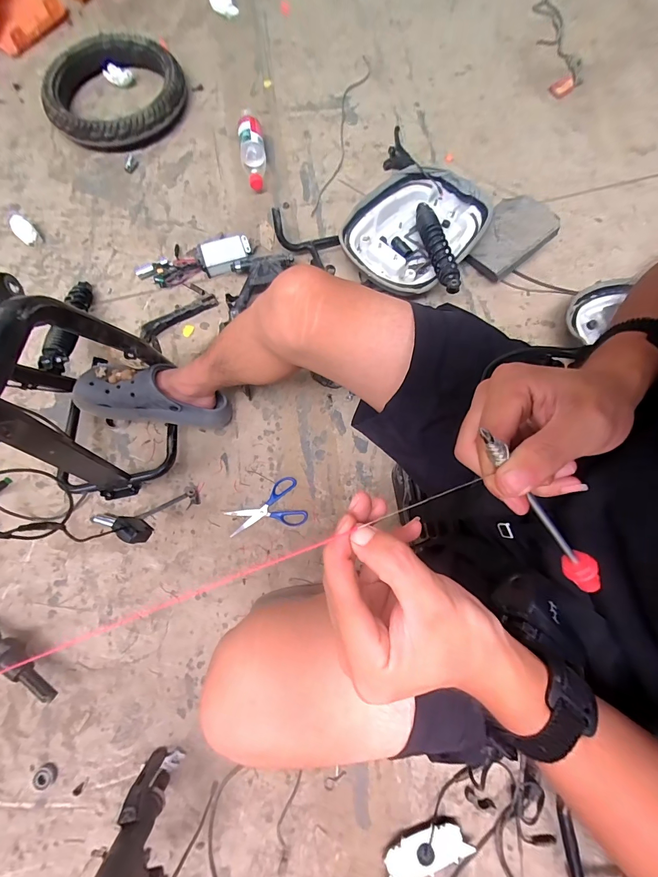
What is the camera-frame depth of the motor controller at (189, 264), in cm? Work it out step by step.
Edges: (137, 277), (252, 246)
Real size across the view ~ 27.7 cm
Apparent size = sqrt((252 - 137)**2 + (277 - 246)**2) = 119 px
Focal length ~ 360 px
Depth = focal length * real size / apparent size = 360 * 27.7 / 119 = 83.8 cm
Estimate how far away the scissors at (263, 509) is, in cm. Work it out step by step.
Edges: (230, 536), (306, 511)
Real size across the view ~ 16.0 cm
Apparent size = sqrt((306 - 230)**2 + (536 - 511)**2) = 80 px
Depth = focal length * real size / apparent size = 360 * 16.0 / 80 = 72.0 cm
